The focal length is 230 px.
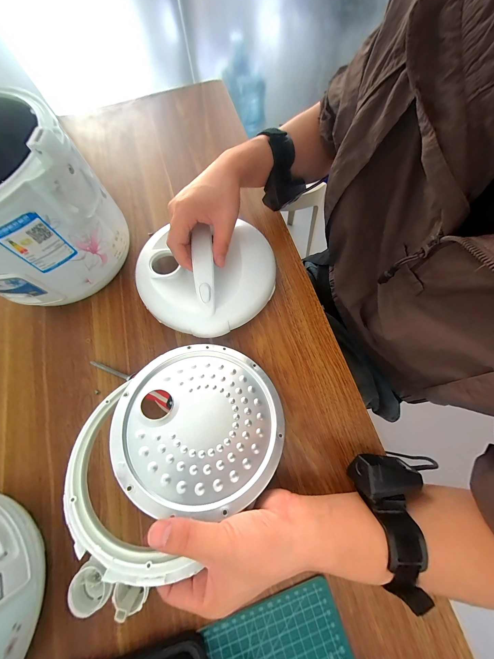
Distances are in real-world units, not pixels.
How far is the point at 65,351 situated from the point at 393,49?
1.641ft

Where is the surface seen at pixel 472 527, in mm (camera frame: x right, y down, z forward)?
(211, 185, 219)

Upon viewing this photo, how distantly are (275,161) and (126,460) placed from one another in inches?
15.97

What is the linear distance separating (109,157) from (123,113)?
0.15 metres

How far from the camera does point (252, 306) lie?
1.030 feet

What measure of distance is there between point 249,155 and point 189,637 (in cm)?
54.9

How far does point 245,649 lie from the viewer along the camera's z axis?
240 mm

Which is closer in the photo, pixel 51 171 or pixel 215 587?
pixel 215 587

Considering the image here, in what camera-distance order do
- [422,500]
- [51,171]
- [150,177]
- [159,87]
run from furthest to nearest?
[159,87], [150,177], [422,500], [51,171]

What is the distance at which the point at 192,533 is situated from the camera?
18.9cm

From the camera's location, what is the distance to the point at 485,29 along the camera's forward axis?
0.13m

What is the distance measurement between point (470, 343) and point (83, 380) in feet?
1.47

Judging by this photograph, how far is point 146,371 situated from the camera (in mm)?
276

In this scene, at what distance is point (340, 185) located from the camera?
25.8 centimetres

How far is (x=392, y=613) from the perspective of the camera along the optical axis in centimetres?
24.6

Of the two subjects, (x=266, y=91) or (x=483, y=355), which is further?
(x=266, y=91)

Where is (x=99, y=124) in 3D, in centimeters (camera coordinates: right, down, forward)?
(-32.7, -45.7, 50.8)

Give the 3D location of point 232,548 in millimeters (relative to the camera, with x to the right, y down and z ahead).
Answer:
(-11, 171, 184)

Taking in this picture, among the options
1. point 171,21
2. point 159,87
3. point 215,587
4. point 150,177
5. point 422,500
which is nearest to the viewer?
point 215,587

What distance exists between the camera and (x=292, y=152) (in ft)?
1.08

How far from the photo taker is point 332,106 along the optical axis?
29.8cm

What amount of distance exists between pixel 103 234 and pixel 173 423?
0.860 feet
